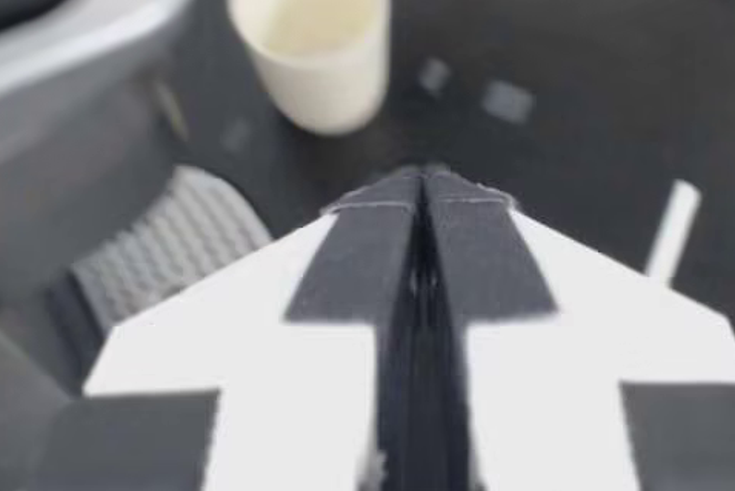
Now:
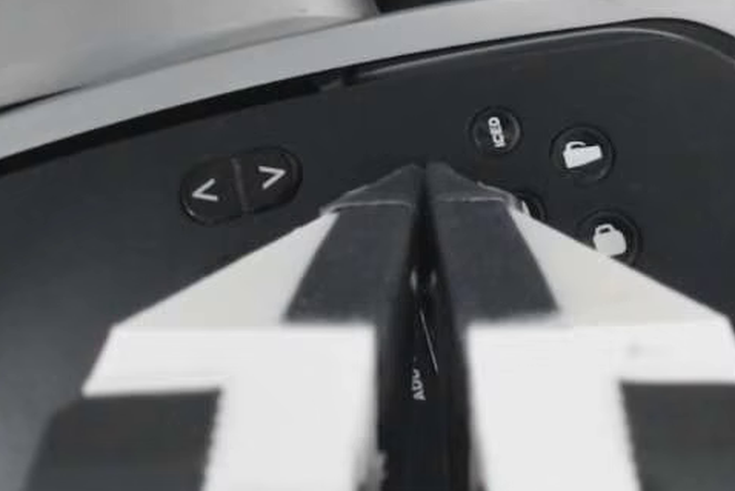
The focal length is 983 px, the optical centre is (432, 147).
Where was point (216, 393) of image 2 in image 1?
on the gripper
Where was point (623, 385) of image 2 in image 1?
on the gripper
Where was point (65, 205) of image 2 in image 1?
out of view
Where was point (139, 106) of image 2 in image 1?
out of view
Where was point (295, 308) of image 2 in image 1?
on the gripper
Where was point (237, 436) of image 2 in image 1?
on the gripper
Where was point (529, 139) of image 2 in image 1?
out of view
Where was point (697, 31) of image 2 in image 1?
out of view
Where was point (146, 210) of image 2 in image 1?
out of view
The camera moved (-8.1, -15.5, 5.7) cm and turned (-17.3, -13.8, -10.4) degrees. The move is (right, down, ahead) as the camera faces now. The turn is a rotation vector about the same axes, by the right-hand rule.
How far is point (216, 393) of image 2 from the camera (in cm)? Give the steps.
In image 1: it moves with the camera, so can't triangulate
Depth: about 6.1 cm
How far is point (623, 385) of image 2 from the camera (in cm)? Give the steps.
In image 1: it moves with the camera, so can't triangulate
Depth: about 6.2 cm
